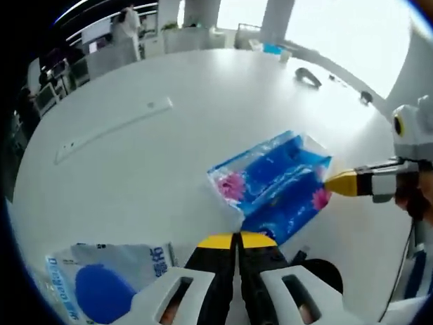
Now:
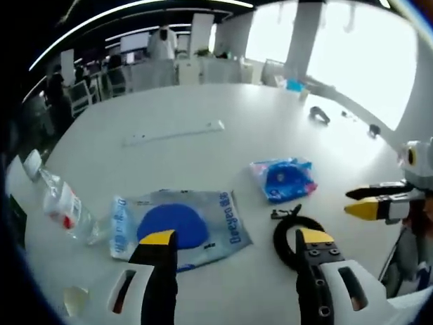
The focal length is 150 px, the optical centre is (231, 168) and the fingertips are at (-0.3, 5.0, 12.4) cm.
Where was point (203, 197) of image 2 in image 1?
[127, 253]
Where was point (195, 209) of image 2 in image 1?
[119, 274]
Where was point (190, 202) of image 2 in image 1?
[114, 262]
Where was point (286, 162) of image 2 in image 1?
[262, 148]
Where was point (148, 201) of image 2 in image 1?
[72, 260]
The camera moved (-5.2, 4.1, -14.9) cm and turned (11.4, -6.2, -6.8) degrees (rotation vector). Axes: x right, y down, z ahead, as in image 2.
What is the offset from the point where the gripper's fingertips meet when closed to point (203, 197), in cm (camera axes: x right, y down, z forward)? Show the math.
Same point in image 1: (127, 253)
Lens distortion: too large to triangulate
Depth by eye ≈ 24.1 cm
Right of the camera ≈ -4.7 cm
Down from the camera ≈ 4.8 cm
Offset = (right, down, depth) - fingertips = (-4.7, 4.8, 24.1) - (-0.3, 5.0, 12.4) = (-4.4, -0.2, 11.7) cm
Between the fingers? no
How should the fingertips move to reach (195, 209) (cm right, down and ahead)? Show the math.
Same point in image 1: (119, 274)
Lens distortion: too large to triangulate
Depth by eye ≈ 22.4 cm
Right of the camera ≈ -5.8 cm
Down from the camera ≈ 6.5 cm
Offset = (right, down, depth) - fingertips = (-5.8, 6.5, 22.4) - (-0.3, 5.0, 12.4) = (-5.5, 1.5, 10.0) cm
Between the fingers? no
